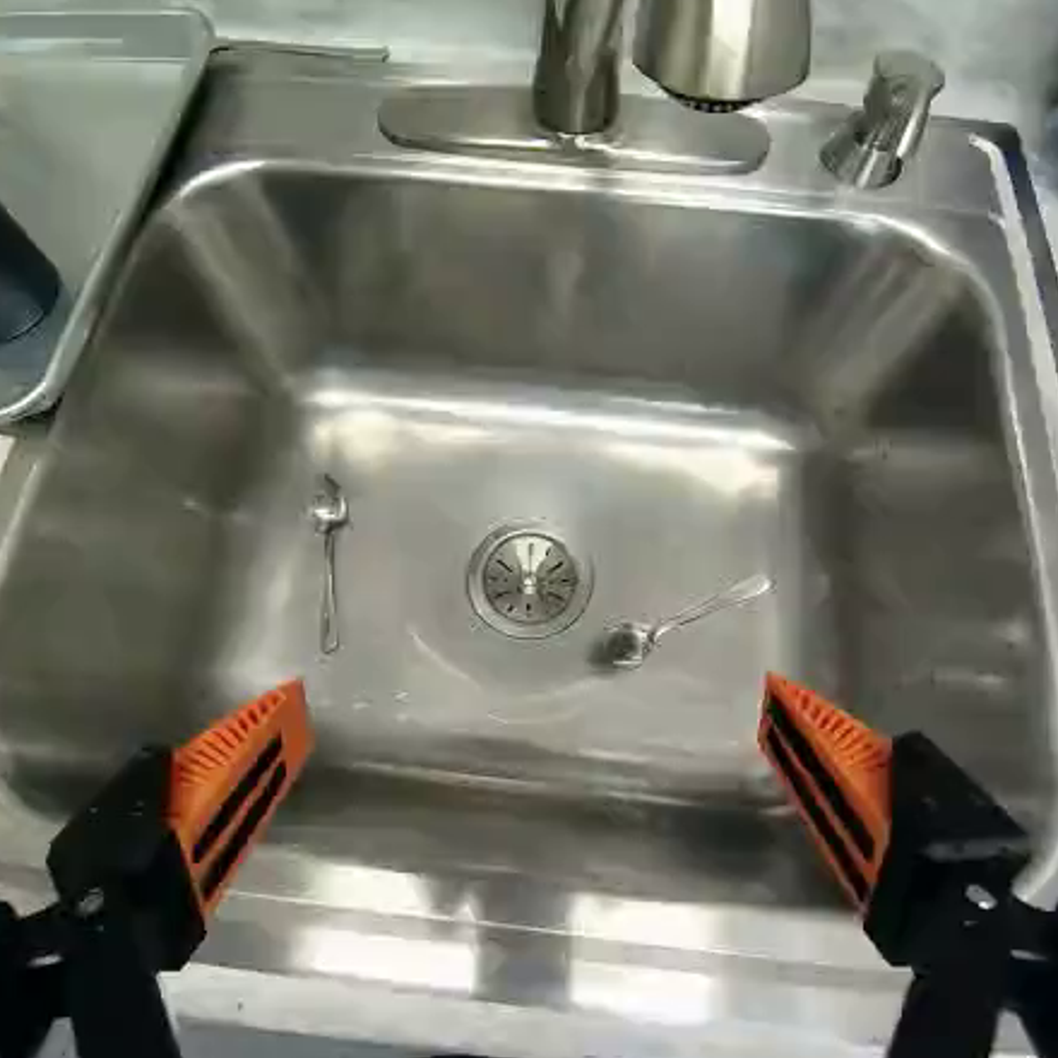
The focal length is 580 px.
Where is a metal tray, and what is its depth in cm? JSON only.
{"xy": [25, 409], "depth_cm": 28.8}
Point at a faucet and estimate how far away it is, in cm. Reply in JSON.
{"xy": [580, 44], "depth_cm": 30.9}
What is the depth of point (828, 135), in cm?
38.6
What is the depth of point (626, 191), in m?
0.373
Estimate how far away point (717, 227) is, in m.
0.384
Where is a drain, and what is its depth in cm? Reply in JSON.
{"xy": [532, 580], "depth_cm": 51.0}
